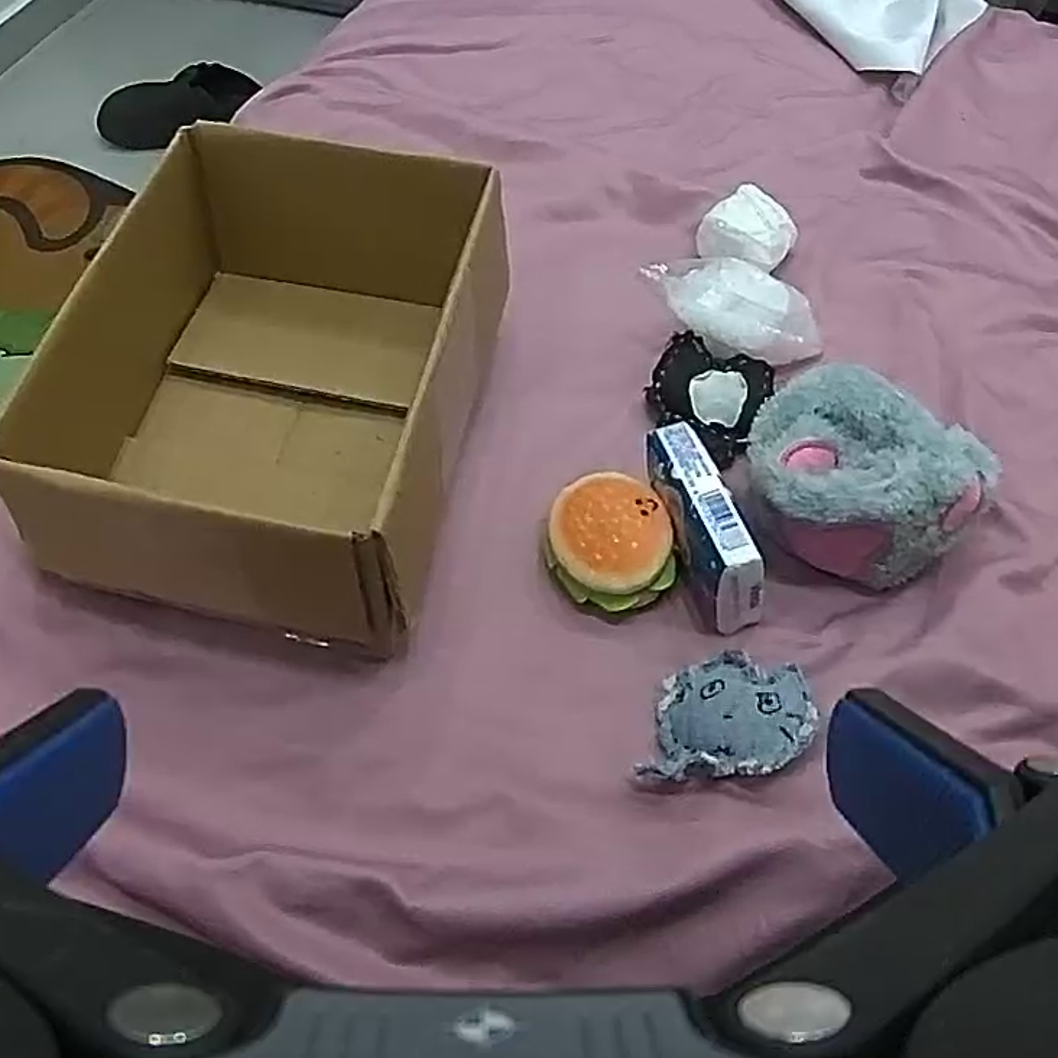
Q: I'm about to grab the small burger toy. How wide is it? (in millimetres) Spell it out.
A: fifty-two millimetres
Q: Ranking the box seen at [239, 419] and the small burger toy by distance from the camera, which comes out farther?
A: the box
